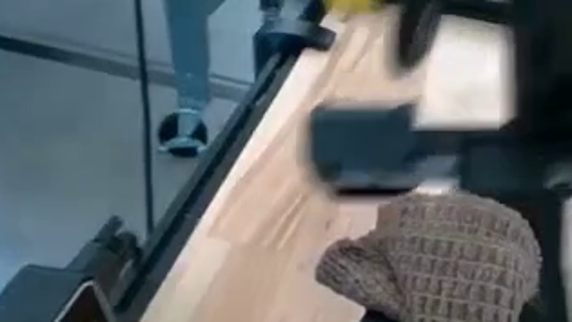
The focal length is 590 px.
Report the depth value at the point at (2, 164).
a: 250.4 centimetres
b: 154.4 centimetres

b

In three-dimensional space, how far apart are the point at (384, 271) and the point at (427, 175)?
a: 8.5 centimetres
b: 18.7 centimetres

a

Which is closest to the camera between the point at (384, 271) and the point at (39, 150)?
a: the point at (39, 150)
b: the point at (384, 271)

b

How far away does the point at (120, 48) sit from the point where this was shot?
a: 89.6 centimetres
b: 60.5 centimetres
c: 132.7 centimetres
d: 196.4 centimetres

d

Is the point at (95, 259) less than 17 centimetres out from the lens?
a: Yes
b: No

b

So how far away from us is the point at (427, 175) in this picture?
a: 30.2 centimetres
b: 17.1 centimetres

b

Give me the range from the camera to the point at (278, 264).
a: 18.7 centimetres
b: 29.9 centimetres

b

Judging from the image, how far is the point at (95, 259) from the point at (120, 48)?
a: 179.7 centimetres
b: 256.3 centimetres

a

